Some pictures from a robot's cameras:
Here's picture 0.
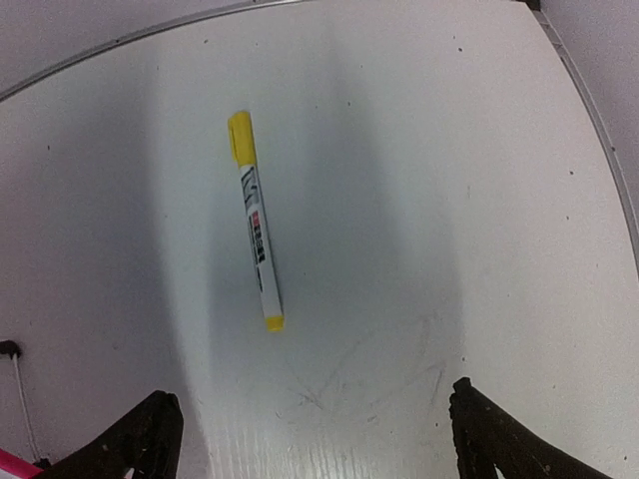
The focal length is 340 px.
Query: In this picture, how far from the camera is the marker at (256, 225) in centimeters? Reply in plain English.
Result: From the lens, the marker at (256, 225) is about 20.3 cm away.
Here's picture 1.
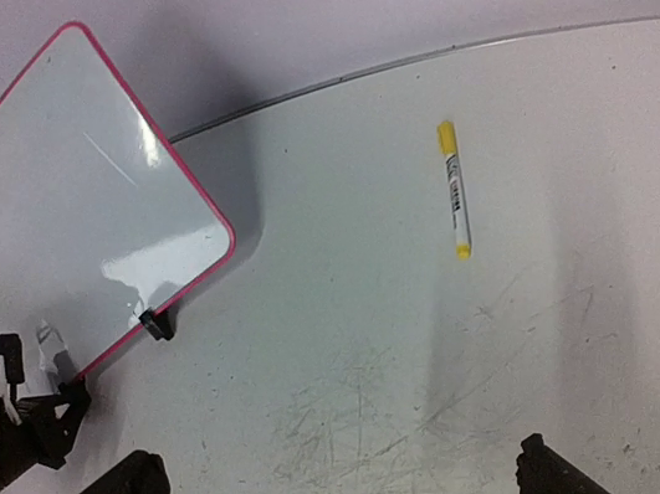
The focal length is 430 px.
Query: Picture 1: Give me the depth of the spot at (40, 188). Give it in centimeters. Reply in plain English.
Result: Seen from the camera, the spot at (40, 188) lies at a depth of 35.4 cm.
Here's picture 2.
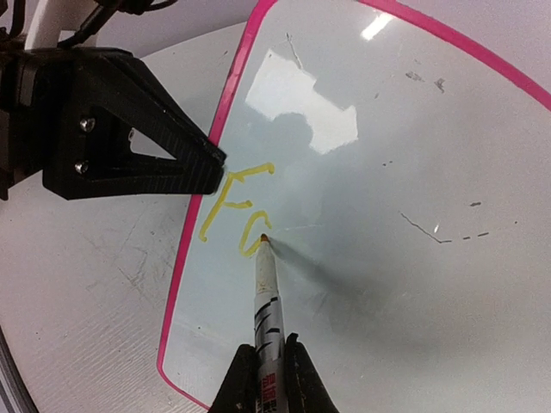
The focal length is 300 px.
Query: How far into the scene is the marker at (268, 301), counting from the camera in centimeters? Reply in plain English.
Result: The camera is separated from the marker at (268, 301) by 10.2 cm.
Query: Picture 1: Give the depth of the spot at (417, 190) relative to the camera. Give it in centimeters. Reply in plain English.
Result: The spot at (417, 190) sits 36.2 cm from the camera.
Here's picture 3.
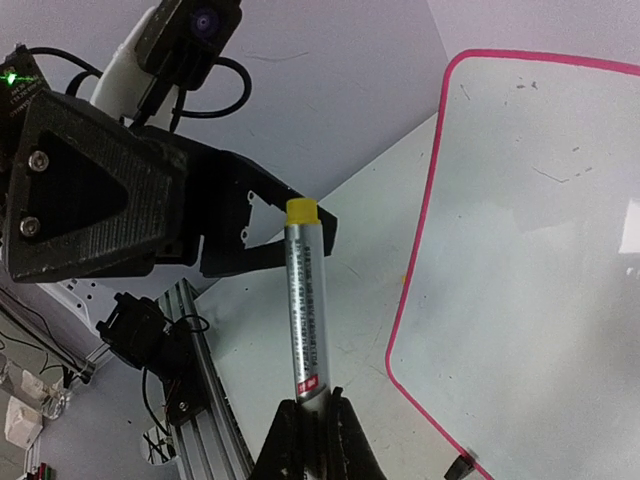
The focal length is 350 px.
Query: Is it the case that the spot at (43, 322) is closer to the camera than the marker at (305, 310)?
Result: no
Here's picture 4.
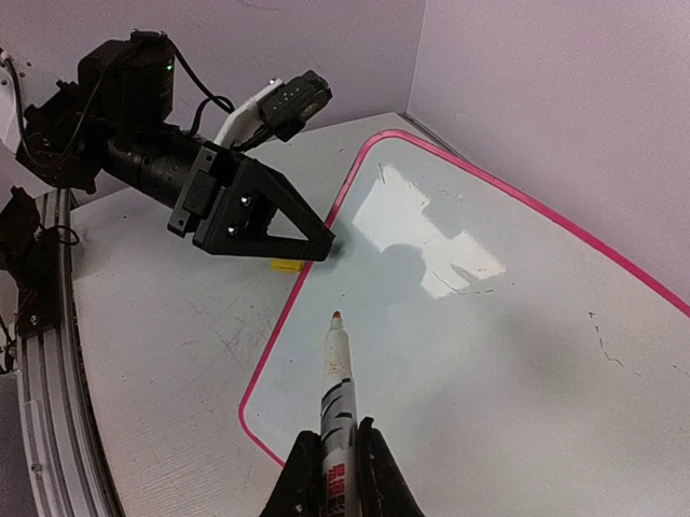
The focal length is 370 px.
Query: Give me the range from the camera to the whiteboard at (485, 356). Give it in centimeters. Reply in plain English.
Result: The camera sees the whiteboard at (485, 356) at a depth of 21.2 cm.
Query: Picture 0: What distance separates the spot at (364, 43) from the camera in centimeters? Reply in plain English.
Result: Seen from the camera, the spot at (364, 43) lies at a depth of 23.3 cm.
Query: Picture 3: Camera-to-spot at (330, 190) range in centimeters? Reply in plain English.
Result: The depth of the spot at (330, 190) is 70.5 cm.
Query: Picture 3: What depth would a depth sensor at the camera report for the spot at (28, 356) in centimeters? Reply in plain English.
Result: Seen from the camera, the spot at (28, 356) lies at a depth of 54.0 cm.
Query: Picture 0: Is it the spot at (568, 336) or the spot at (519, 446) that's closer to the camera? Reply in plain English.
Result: Between the spot at (568, 336) and the spot at (519, 446), the one closer to the camera is the spot at (519, 446).
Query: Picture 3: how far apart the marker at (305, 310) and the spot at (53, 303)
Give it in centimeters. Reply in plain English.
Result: The distance separating the marker at (305, 310) and the spot at (53, 303) is roughly 68.7 cm.
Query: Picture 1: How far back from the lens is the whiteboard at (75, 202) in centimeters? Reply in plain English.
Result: The whiteboard at (75, 202) lies at roughly 35.9 cm from the camera.
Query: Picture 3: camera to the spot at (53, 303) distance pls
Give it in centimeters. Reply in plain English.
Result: Measured from the camera, the spot at (53, 303) is 54.2 cm away.
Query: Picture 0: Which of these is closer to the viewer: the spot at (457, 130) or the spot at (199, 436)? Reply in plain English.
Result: Of the spot at (199, 436) and the spot at (457, 130), the one nearer the lens is the spot at (199, 436).
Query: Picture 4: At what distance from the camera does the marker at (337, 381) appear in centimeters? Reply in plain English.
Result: The estimated depth of the marker at (337, 381) from the camera is 10.1 cm.
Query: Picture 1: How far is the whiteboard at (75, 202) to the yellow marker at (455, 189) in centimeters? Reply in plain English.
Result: The direct distance between the whiteboard at (75, 202) and the yellow marker at (455, 189) works out to 34.4 cm.
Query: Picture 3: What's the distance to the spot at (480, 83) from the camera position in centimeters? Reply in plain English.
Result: The distance from the camera to the spot at (480, 83) is 19.7 cm.
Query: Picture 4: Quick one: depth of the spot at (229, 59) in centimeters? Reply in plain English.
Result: The depth at the spot at (229, 59) is 55.2 cm.
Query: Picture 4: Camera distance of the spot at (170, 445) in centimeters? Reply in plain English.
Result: Relative to the camera, the spot at (170, 445) sits at a depth of 33.0 cm.
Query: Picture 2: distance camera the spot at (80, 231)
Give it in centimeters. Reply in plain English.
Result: Measured from the camera, the spot at (80, 231) is 30.8 cm away.
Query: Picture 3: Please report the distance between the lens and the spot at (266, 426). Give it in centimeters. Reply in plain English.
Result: The depth at the spot at (266, 426) is 37.0 cm.
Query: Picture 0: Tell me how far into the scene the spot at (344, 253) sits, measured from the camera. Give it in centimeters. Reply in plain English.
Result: The distance between the camera and the spot at (344, 253) comes out to 19.7 cm.
